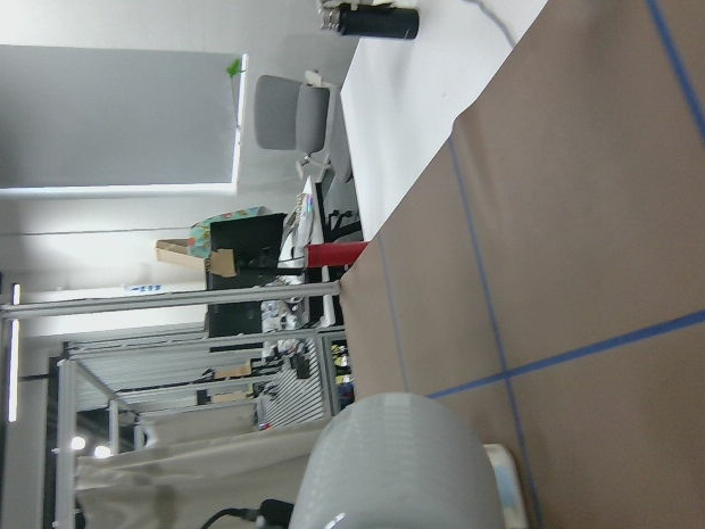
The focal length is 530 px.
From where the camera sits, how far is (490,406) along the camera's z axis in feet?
2.675

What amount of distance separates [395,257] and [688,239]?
0.715m

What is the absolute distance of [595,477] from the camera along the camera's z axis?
1.992 feet

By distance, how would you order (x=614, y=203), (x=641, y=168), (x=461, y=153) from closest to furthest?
(x=641, y=168) < (x=614, y=203) < (x=461, y=153)

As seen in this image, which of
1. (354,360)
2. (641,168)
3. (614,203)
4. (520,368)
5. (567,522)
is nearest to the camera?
(641,168)

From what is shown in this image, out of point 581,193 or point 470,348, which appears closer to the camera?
point 581,193

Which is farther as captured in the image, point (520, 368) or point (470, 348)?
point (470, 348)

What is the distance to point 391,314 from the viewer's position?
120.2 cm

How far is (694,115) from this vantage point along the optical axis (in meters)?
0.461

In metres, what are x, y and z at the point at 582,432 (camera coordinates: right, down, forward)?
(0.273, 0.200, 0.624)

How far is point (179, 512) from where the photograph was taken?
182.3 centimetres

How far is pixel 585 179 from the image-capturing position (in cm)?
59.3

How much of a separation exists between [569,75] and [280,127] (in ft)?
9.062

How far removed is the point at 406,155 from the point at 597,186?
0.780 meters

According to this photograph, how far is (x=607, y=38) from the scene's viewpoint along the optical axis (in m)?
0.547

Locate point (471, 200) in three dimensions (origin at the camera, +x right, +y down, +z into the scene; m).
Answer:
(0.188, -0.101, 0.834)

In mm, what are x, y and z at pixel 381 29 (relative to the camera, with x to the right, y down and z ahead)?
(67, -542, 1211)

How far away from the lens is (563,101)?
0.619 meters

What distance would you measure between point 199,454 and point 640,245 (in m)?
1.742

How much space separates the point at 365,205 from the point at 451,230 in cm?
76.6

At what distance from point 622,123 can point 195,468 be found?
179.9 cm

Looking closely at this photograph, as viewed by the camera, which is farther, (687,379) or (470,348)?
(470,348)

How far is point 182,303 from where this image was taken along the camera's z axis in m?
1.470
